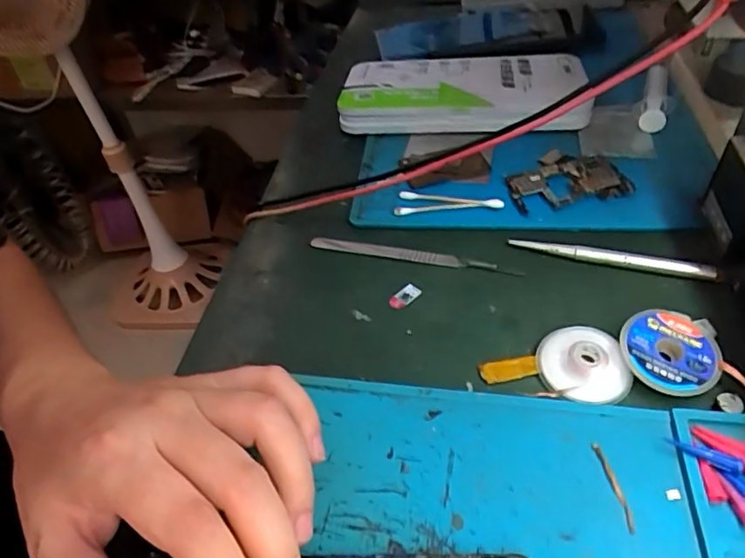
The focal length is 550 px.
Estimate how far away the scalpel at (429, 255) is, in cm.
34.5
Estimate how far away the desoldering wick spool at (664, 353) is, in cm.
26.6
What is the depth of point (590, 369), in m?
0.264
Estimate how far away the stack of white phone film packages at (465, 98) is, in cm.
45.3
